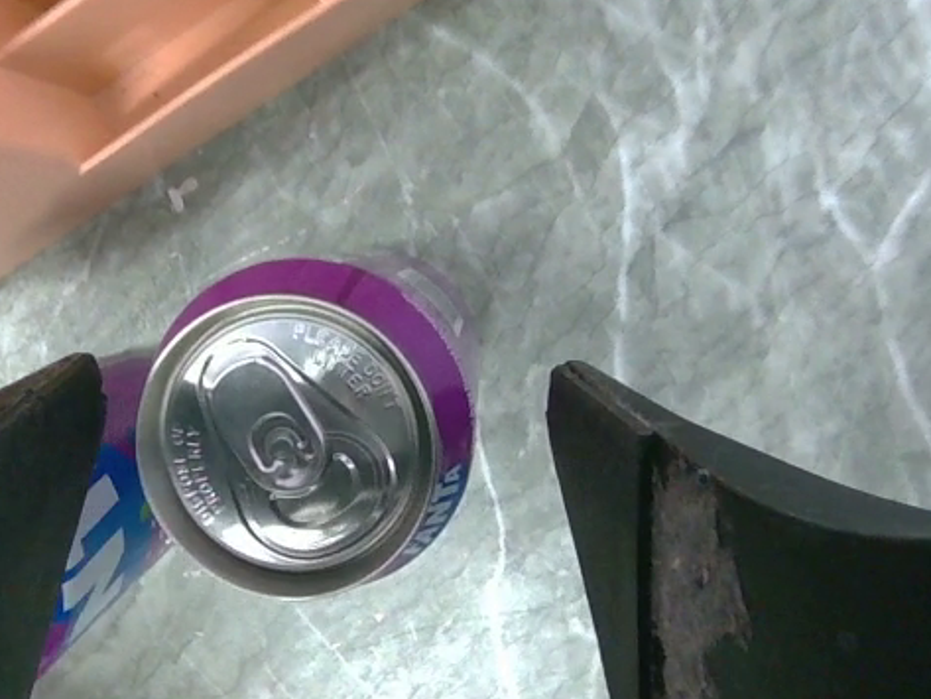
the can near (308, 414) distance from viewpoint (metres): 0.133
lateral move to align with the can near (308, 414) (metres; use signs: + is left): 0.005
